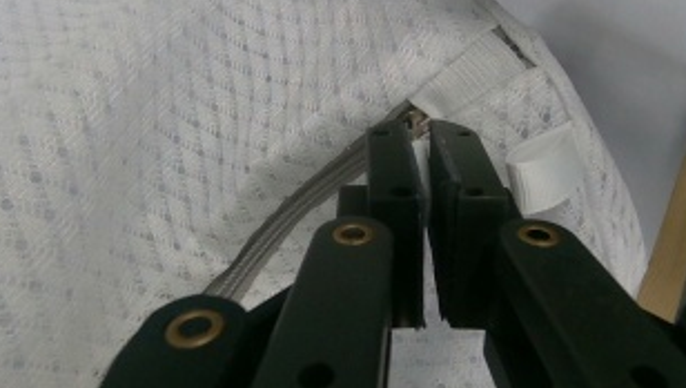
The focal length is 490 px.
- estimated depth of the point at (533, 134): 138 mm.
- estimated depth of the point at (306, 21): 153 mm.
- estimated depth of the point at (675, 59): 247 mm.
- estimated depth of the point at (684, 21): 265 mm.
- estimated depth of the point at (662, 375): 49 mm.
